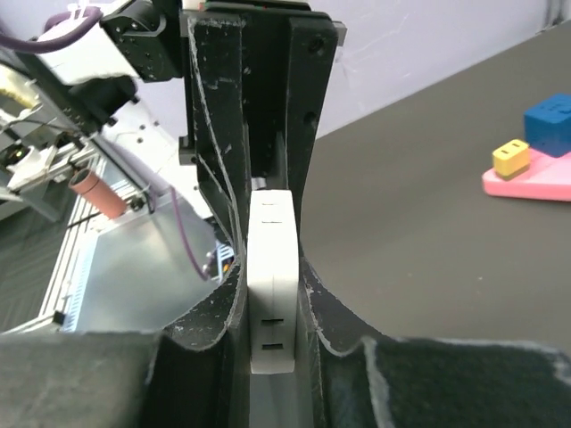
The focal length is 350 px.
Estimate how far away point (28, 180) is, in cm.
115.3
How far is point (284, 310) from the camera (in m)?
0.11
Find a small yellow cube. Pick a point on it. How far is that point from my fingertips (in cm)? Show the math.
Where the fingertips would meet: at (276, 264), depth ≈ 14.9 cm
Small yellow cube: at (512, 158), depth ≈ 48.1 cm
Forward = object depth − fingertip depth = 48.1 − 14.9 = 33.2 cm
Right of the fingertips ≈ 31.9 cm
Down from the fingertips ≈ -10.2 cm
Distance = √(forward² + right² + down²) = √(33.2² + 31.9² + (-10.2)²) = 47.2 cm
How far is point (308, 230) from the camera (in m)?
0.65
